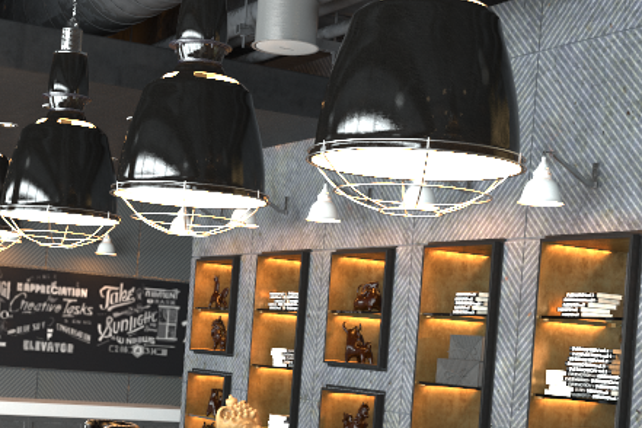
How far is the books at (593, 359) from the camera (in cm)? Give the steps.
Edges: (568, 358), (620, 358)
Real span ≈ 29.1 cm
Span in pixels = 620 - 568 = 52 px
Focal length ≈ 1290 px
Depth = focal length · real span / span in pixels = 1290 · 29.1 / 52 = 721.9 cm
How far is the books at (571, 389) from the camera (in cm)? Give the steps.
Edges: (544, 390), (592, 390)
Real span ≈ 26.9 cm
Span in pixels = 592 - 544 = 48 px
Depth = focal length · real span / span in pixels = 1290 · 26.9 / 48 = 722.9 cm
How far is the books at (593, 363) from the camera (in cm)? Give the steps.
Edges: (566, 363), (620, 363)
Real span ≈ 30.2 cm
Span in pixels = 620 - 566 = 54 px
Depth = focal length · real span / span in pixels = 1290 · 30.2 / 54 = 721.4 cm
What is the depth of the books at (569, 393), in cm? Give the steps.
Edges: (543, 393), (590, 395)
Real span ≈ 26.5 cm
Span in pixels = √((590 - 543)² + (395 - 393)²) = 47 px
Depth = focal length · real span / span in pixels = 1290 · 26.5 / 47 = 727.3 cm
